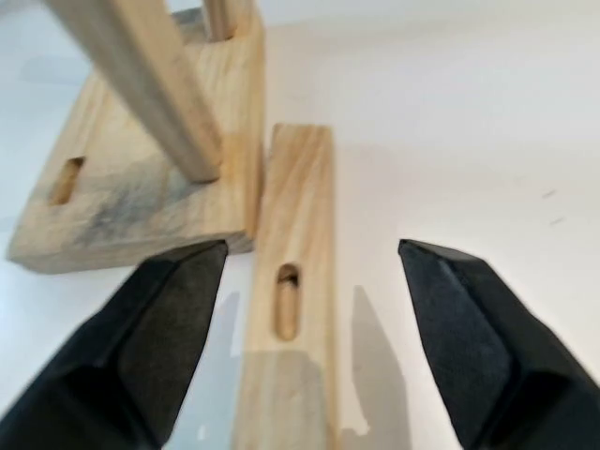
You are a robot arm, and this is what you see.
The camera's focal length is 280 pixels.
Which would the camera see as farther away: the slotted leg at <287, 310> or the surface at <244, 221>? surface at <244, 221>
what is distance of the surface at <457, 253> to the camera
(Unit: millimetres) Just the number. 77
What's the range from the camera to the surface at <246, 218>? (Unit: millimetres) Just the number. 138
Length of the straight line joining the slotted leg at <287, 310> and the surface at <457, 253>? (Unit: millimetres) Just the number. 66
